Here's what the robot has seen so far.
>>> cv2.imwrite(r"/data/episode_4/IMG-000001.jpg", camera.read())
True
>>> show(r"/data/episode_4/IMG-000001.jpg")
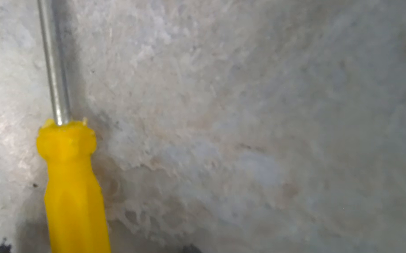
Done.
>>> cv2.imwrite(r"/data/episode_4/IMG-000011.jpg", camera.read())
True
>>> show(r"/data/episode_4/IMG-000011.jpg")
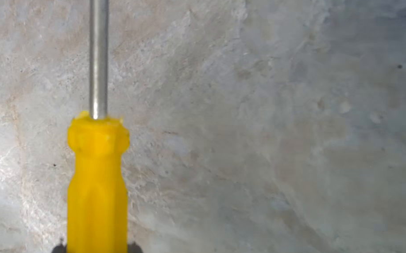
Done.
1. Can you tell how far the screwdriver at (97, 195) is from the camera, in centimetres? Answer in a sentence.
Looking through the camera, the screwdriver at (97, 195) is about 7.3 cm away.
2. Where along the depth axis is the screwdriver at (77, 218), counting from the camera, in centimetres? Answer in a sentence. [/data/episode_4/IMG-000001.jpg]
The distance between the lens and the screwdriver at (77, 218) is 7.9 cm.
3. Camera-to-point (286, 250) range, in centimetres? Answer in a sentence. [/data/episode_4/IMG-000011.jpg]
The image puts point (286, 250) at a depth of 19.9 cm.
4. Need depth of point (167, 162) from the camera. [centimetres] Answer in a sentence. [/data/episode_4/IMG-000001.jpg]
The camera is separated from point (167, 162) by 10.1 cm.
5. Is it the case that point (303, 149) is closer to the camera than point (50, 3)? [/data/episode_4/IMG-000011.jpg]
no
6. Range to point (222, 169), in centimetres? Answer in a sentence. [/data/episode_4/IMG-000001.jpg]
The range from the camera to point (222, 169) is 10.6 cm.
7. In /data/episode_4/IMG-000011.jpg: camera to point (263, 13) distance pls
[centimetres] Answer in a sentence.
Along the camera's viewing axis, point (263, 13) is 18.7 cm out.
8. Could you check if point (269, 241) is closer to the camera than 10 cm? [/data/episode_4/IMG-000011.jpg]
no
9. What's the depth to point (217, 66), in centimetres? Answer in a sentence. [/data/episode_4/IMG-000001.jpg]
The distance from the camera to point (217, 66) is 9.8 cm.
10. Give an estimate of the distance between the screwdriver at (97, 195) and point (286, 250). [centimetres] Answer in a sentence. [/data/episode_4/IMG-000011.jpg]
A string stretched from the screwdriver at (97, 195) to point (286, 250) would measure 15.1 cm.
